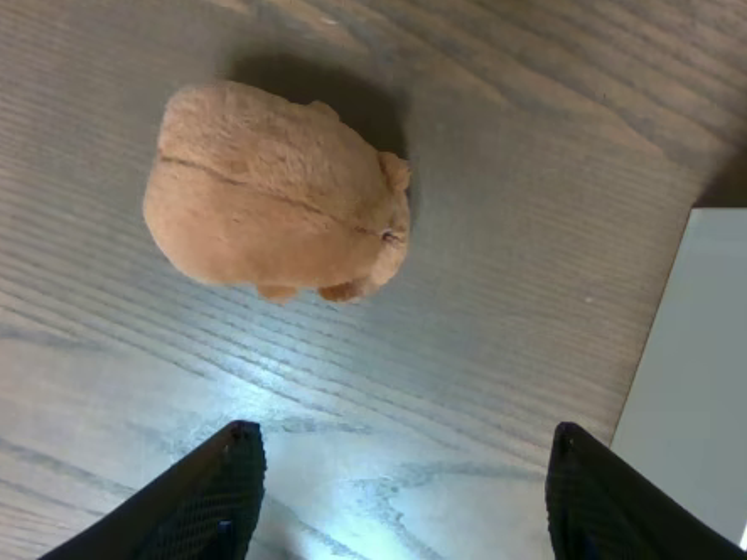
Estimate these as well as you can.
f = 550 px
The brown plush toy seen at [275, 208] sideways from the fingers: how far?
Left 41 mm.
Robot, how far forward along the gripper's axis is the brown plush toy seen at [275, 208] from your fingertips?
Approximately 105 mm.
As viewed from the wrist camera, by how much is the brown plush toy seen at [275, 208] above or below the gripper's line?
Up 5 mm.
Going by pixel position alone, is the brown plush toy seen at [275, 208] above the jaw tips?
Yes.
